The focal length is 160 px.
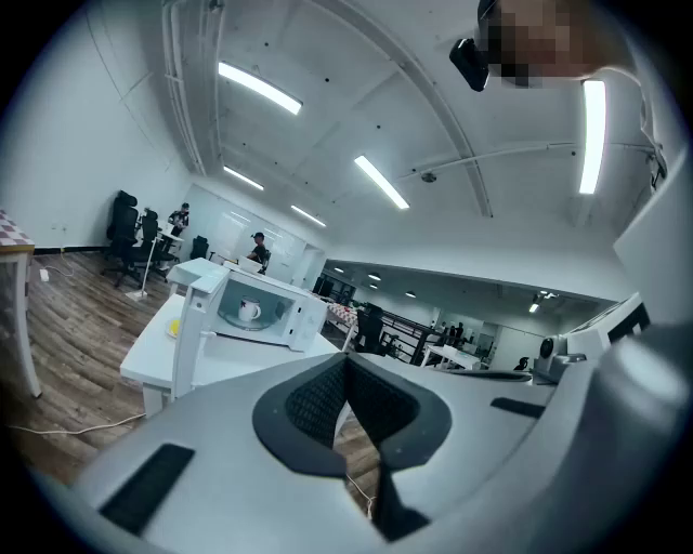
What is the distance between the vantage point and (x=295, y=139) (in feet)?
10.111

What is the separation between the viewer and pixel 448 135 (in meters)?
1.624

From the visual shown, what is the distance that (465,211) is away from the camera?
10.053 ft

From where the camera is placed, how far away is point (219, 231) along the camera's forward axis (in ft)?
14.685

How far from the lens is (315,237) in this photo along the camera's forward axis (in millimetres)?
6369

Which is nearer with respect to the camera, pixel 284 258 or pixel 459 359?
pixel 459 359

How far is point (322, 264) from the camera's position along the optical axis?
6142mm

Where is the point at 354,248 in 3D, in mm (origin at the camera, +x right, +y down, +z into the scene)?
(294, -878, 5383)

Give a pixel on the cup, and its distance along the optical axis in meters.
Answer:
[250, 311], 0.661 meters

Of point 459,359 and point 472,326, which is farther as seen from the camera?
point 472,326

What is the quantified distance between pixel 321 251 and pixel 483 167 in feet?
18.439

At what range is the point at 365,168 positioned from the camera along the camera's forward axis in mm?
2152

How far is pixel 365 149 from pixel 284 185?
347.9 centimetres

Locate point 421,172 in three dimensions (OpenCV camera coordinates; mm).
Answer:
(1086, -1464, 1995)

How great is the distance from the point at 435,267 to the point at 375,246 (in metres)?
1.958

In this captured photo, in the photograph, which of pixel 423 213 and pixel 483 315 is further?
pixel 483 315

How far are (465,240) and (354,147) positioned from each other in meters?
2.975

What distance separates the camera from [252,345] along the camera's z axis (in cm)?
57.8
